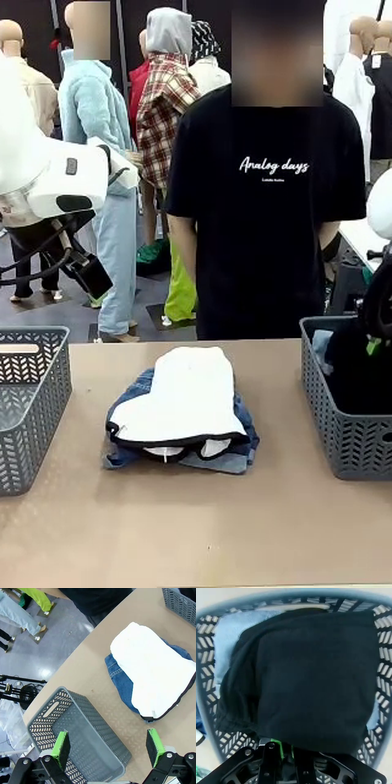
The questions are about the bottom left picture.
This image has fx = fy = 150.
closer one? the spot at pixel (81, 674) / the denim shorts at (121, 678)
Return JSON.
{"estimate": "denim shorts at (121, 678)"}
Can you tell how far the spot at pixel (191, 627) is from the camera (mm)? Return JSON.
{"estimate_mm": 409}
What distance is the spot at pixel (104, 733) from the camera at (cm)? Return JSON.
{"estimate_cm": 39.9}
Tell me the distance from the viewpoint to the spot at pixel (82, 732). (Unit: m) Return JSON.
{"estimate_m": 0.509}
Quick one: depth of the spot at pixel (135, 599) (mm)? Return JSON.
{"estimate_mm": 516}
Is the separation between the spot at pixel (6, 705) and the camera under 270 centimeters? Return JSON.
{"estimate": true}
